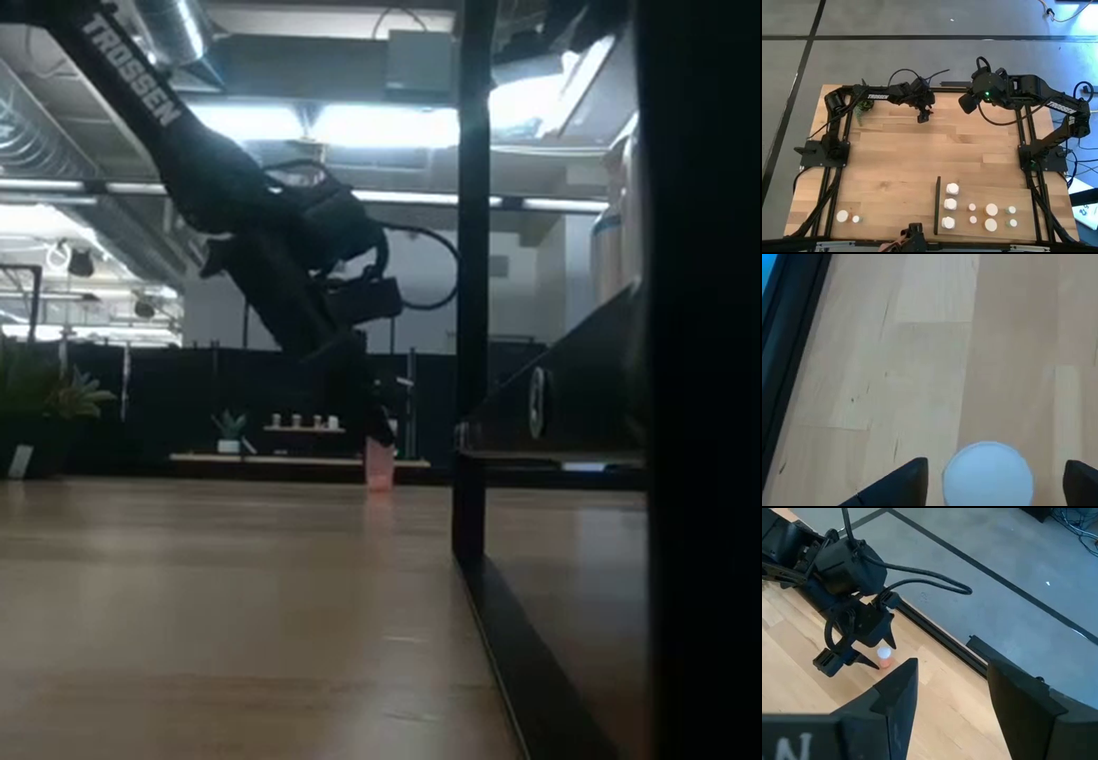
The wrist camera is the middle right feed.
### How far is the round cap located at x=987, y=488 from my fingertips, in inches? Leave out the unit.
1.0

